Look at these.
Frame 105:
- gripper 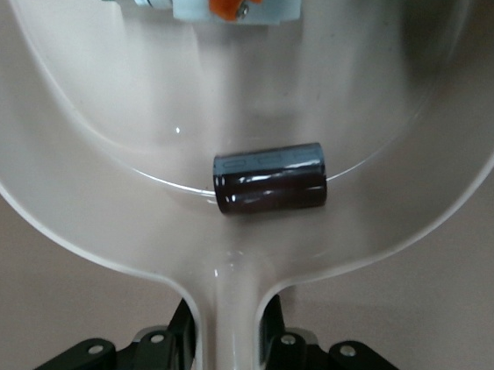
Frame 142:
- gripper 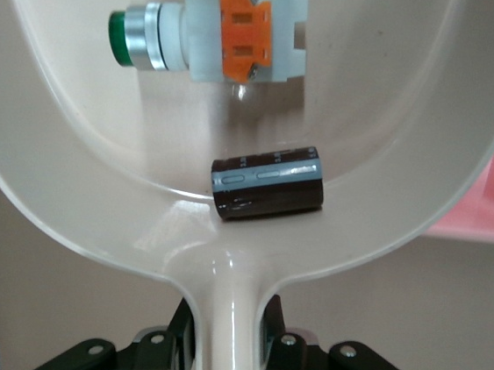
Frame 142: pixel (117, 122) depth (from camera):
7.0 inches.
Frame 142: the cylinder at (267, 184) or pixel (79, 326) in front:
The cylinder at (267, 184).
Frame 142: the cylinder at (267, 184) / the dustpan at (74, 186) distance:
3.6 inches.
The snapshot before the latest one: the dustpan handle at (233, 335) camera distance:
5.5 inches.
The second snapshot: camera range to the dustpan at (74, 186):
6.2 inches.
